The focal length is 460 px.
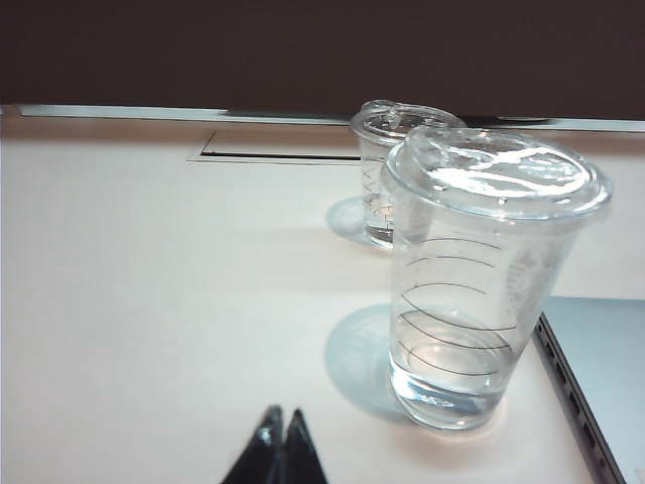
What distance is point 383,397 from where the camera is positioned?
10.84 inches

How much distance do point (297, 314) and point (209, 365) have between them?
0.241ft

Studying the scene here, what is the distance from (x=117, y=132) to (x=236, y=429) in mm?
534

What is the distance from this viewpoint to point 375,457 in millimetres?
243

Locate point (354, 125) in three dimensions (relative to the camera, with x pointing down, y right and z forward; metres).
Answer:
(-0.095, 0.019, 0.369)

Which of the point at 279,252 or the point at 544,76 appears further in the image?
the point at 544,76

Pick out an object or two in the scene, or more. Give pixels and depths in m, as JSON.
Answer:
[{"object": "coffee cup", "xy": [474, 292], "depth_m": 0.200}, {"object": "bench", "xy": [152, 283], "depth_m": 0.363}]

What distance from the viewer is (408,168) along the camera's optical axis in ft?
0.633

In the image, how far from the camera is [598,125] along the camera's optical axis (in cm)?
73.7

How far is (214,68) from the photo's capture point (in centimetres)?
62.9

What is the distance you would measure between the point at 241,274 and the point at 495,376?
0.217 meters

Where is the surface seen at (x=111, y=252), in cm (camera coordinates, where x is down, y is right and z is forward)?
(0.8, -19.1, 39.9)

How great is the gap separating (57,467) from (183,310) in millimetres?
127

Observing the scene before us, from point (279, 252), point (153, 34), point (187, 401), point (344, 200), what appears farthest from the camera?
point (153, 34)

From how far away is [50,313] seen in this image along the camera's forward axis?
0.331m

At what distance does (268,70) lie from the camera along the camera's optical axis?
0.631m

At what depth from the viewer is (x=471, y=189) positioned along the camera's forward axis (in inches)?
7.05

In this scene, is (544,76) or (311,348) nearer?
(311,348)
